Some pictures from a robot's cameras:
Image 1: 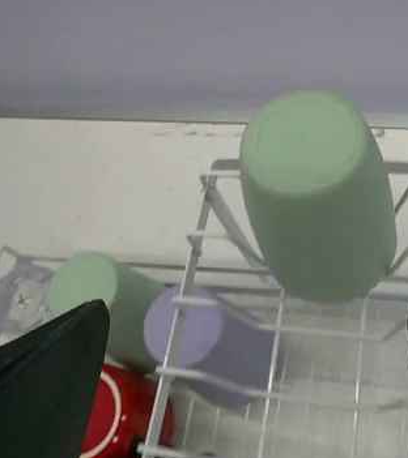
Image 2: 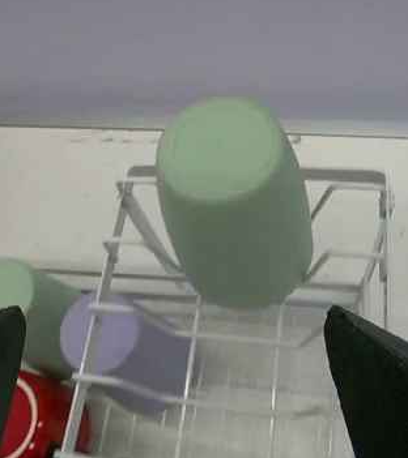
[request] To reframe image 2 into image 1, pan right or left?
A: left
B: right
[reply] A
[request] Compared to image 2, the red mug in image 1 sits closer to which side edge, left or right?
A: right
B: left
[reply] A
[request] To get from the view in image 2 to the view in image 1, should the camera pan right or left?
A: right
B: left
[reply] B
